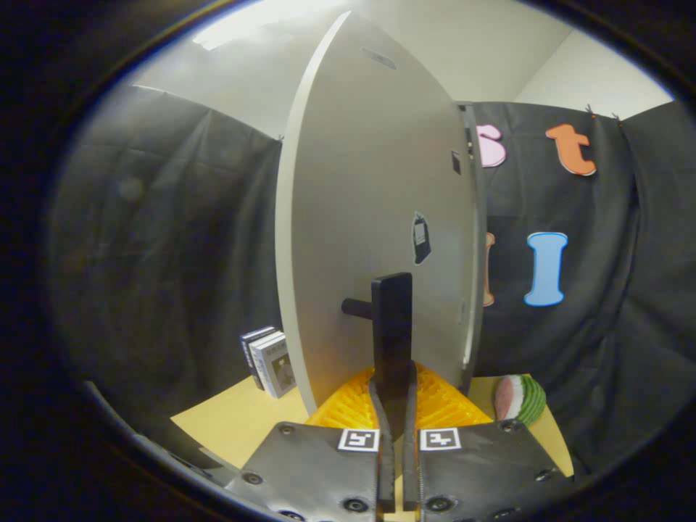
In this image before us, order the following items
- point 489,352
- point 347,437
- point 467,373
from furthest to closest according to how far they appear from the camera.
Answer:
point 489,352 → point 467,373 → point 347,437

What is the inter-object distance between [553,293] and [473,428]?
886 millimetres

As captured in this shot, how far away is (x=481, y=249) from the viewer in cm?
35.9

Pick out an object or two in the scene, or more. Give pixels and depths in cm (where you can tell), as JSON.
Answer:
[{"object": "handle", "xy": [392, 326]}, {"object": "door", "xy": [373, 239]}, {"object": "watermelon toy", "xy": [521, 399], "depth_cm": 44.2}, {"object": "worktop", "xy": [235, 428]}]

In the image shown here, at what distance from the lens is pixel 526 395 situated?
0.445 meters

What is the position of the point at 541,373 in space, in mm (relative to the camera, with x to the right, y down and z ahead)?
(799, 566, 651)

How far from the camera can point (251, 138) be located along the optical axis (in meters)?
0.951

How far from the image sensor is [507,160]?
64.3 cm

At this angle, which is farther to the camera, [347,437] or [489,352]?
[489,352]

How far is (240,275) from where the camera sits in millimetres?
981

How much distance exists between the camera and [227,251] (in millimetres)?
930

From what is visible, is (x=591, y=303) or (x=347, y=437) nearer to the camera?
(x=347, y=437)

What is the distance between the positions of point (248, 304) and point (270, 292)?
143 millimetres

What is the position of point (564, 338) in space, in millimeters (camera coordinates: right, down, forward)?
(820, 352, 587)

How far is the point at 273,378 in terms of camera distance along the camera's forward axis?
0.694 m

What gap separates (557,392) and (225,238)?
5.593 ft

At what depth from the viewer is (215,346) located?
83.7 centimetres

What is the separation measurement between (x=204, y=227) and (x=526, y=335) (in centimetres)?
136.7
